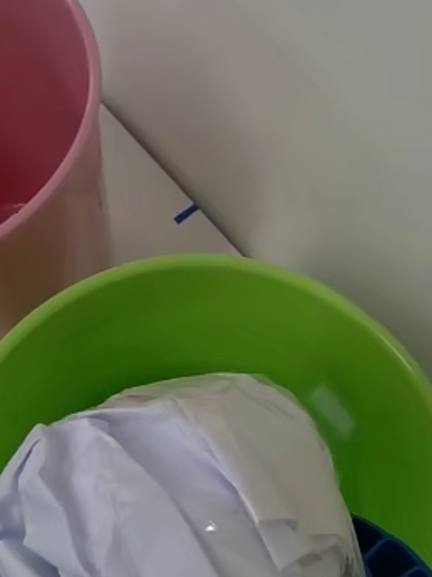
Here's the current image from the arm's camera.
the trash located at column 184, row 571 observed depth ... 3.2 inches
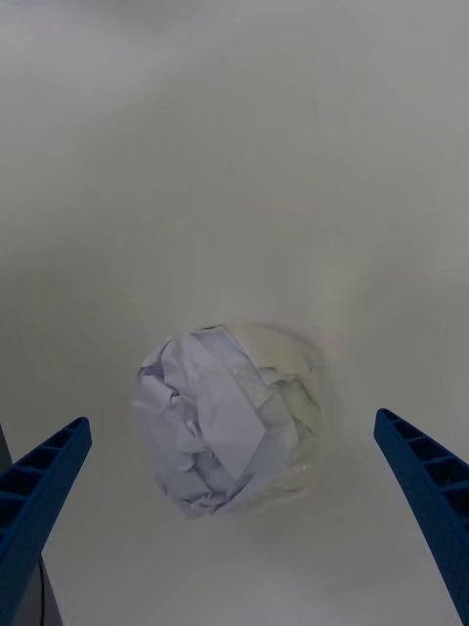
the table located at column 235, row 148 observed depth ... 7.8 inches
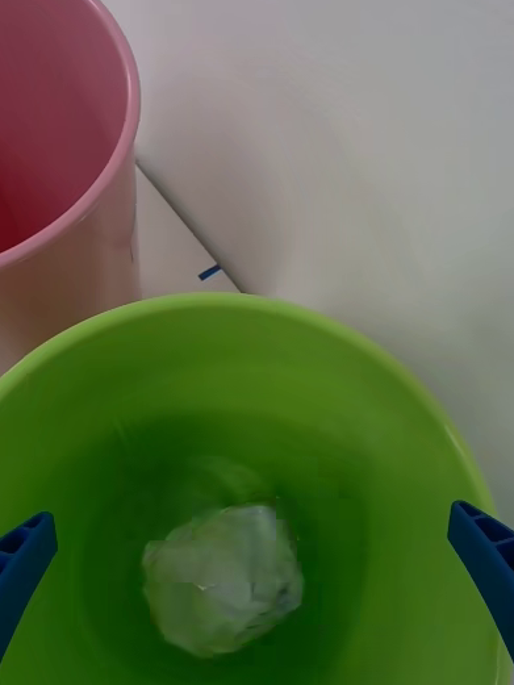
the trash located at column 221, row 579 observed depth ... 9.5 inches
